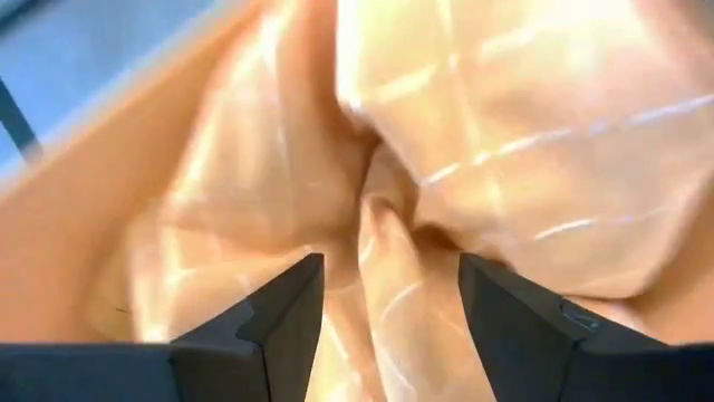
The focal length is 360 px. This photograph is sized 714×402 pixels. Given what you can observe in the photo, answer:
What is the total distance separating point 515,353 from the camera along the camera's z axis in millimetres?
75

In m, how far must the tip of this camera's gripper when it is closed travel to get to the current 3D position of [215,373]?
0.072

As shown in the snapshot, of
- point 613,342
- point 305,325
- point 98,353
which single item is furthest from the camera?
point 305,325

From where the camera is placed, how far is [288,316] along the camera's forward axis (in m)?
0.069

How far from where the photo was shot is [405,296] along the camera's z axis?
0.121 metres

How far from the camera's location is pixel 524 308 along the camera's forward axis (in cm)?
7.1

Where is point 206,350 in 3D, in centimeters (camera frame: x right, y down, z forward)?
(-1.8, 1.7, 4.1)

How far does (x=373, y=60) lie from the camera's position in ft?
0.374

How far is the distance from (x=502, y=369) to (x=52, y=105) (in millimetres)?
304

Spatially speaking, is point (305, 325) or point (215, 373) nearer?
point (215, 373)

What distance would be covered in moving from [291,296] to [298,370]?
0.017 meters

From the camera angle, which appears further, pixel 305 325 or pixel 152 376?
pixel 305 325

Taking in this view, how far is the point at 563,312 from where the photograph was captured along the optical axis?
0.224 ft

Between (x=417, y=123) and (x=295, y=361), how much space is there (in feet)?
0.266

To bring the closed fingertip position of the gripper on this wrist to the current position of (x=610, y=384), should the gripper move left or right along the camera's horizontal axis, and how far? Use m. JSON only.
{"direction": "right", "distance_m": 0.025}

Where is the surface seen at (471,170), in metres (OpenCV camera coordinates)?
(0.037, -0.012, 0.121)

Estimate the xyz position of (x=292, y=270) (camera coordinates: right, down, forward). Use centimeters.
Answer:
(-1.7, 1.7, 9.1)

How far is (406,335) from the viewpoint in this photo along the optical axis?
4.72 inches

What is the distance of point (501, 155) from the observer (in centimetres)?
11.9

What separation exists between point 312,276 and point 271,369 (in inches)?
1.17

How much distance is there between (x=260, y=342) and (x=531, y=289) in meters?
0.058

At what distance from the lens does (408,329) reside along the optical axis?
0.394 ft

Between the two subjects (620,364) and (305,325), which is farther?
(305,325)

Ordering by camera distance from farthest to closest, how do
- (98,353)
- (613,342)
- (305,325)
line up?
1. (305,325)
2. (613,342)
3. (98,353)

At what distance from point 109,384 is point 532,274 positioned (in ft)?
0.424

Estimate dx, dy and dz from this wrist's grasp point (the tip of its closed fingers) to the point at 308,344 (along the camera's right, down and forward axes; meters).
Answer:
(-0.022, 0.014, -0.023)
